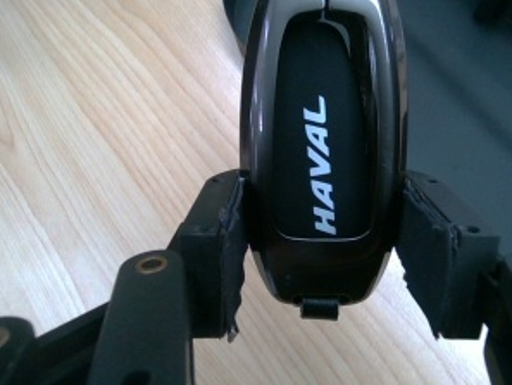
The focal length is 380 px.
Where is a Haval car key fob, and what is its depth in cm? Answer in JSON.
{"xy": [323, 87], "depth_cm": 8.8}
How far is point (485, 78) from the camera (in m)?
0.241
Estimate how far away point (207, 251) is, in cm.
7.0
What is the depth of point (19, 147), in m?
0.261
